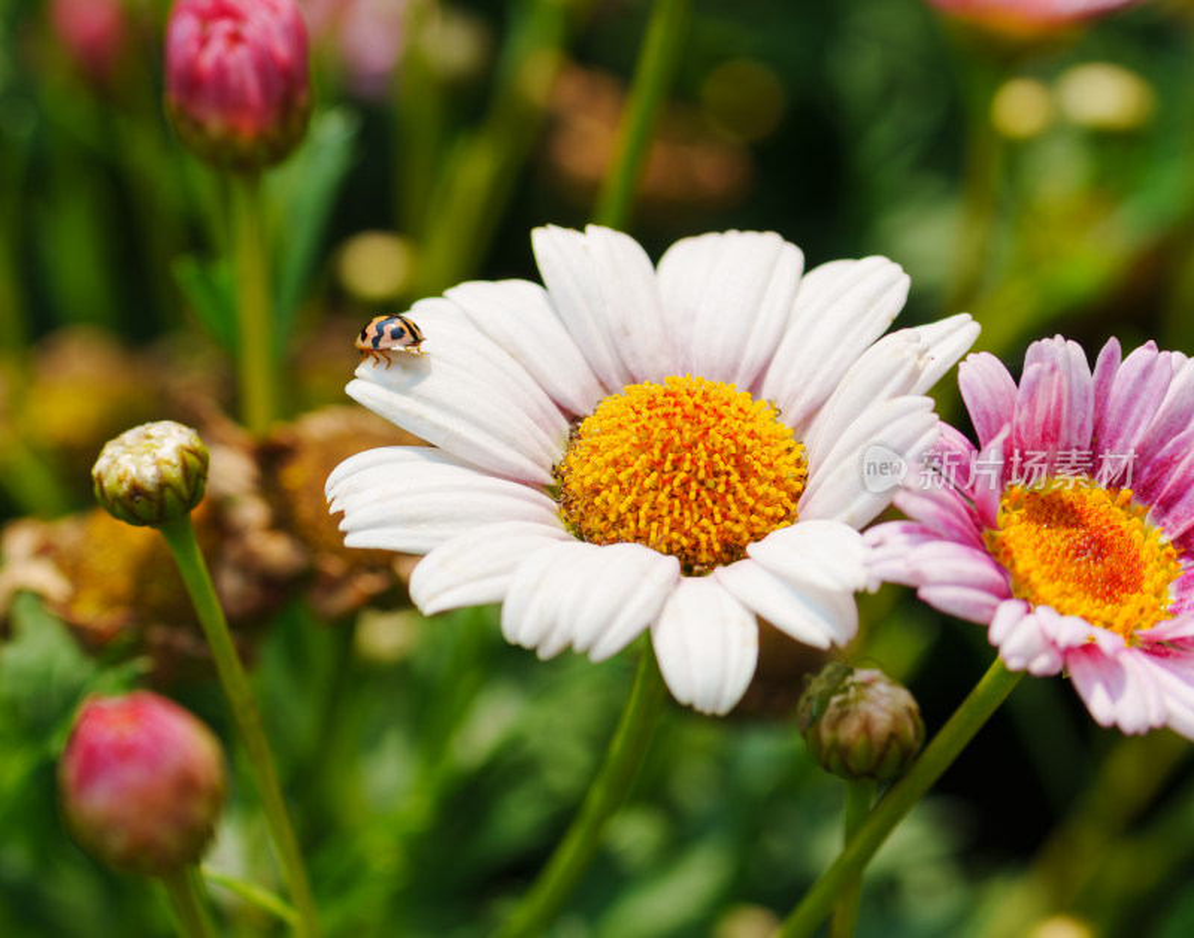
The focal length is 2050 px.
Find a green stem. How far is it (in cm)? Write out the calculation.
Pixel: (254, 304)
Endpoints: (245, 176), (260, 430)
Span in the image = √((260 - 245)² + (430 - 176)²) = 254 px
Actual span ≈ 2.0 cm
Distance from the camera = focal length × actual span / span in the image = 2050 × 2.0 / 254 = 16.1 cm
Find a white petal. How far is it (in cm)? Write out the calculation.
Pixel: (426, 500)
Endpoints: (327, 491), (554, 503)
Span in the image = √((554 - 327)² + (503 - 491)²) = 227 px
Actual span ≈ 1.4 cm
Distance from the camera = focal length × actual span / span in the image = 2050 × 1.4 / 227 = 12.6 cm
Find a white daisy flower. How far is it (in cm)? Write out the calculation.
Pixel: (649, 446)
Endpoints: (332, 500), (967, 348)
Span in the image = √((967 - 332)² + (500 - 348)²) = 653 px
Actual span ≈ 4.3 cm
Distance from the camera = focal length × actual span / span in the image = 2050 × 4.3 / 653 = 13.5 cm
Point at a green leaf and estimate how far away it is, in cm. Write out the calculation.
Pixel: (308, 206)
Endpoints: (275, 334), (338, 108)
Span in the image = √((338 - 275)² + (334 - 108)²) = 235 px
Actual span ≈ 2.0 cm
Distance from the camera = focal length × actual span / span in the image = 2050 × 2.0 / 235 = 17.4 cm
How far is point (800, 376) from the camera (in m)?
0.141
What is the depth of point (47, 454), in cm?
21.2
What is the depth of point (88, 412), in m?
0.213
